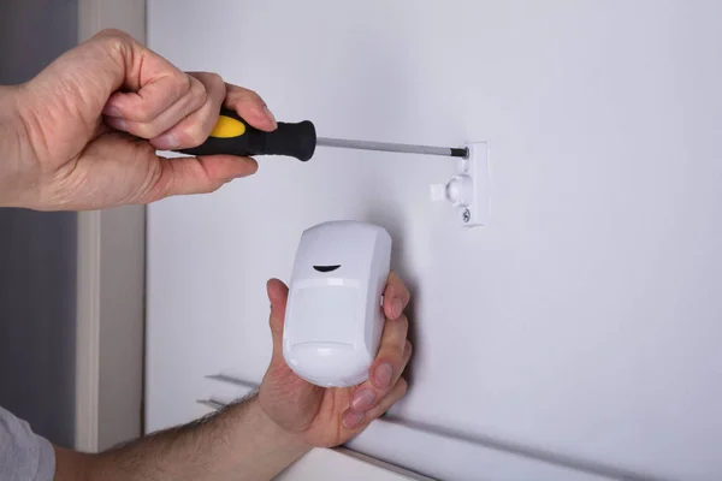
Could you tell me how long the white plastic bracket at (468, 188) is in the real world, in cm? 5.6cm.
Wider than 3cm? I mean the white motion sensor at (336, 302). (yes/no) Yes.
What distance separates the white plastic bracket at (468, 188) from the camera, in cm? 75.5cm.
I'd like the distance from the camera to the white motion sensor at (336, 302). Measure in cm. 73.3cm.
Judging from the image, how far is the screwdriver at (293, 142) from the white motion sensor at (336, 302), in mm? 115mm.
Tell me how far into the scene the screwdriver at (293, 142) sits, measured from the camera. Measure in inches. 26.8in.
